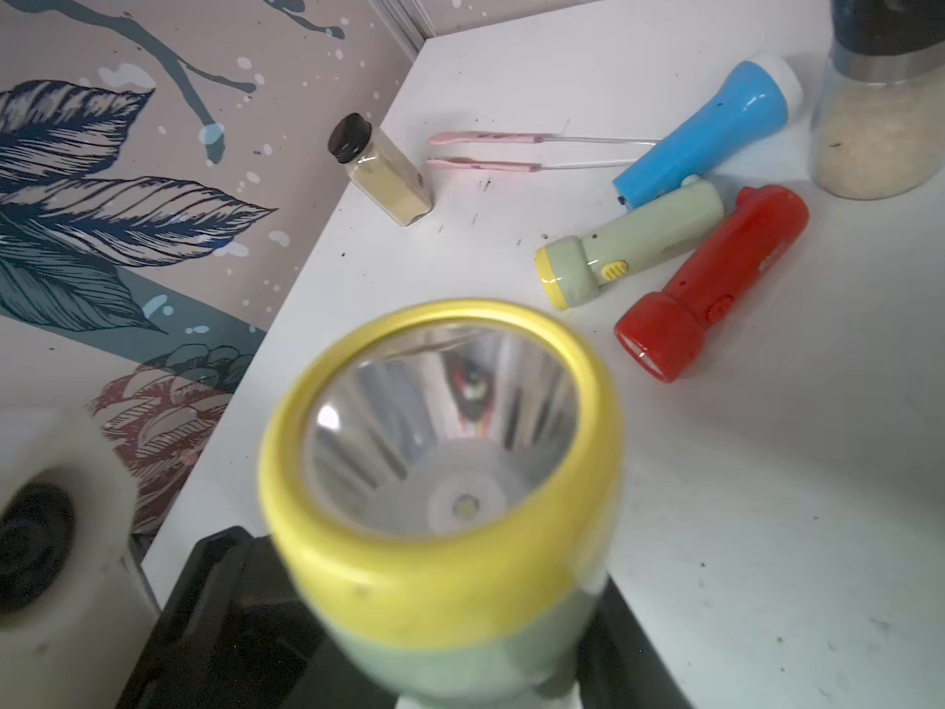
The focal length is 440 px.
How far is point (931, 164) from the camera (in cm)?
23.1
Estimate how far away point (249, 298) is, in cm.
57.4
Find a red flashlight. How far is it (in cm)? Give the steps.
Location: (661, 331)
Edge pixels: (637, 360), (795, 193)
Apparent size = sqrt((795 - 637)**2 + (360 - 193)**2) = 230 px
Physical size ~ 12.3 cm
Depth = focal length * physical size / apparent size = 440 * 12.3 / 230 = 23.5 cm
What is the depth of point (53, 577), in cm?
7.4
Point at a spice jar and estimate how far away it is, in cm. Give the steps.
Location: (382, 173)
Edge pixels: (360, 188), (400, 152)
Apparent size = sqrt((400 - 360)**2 + (188 - 152)**2) = 54 px
Physical size ~ 5.0 cm
Depth = focal length * physical size / apparent size = 440 * 5.0 / 54 = 40.7 cm
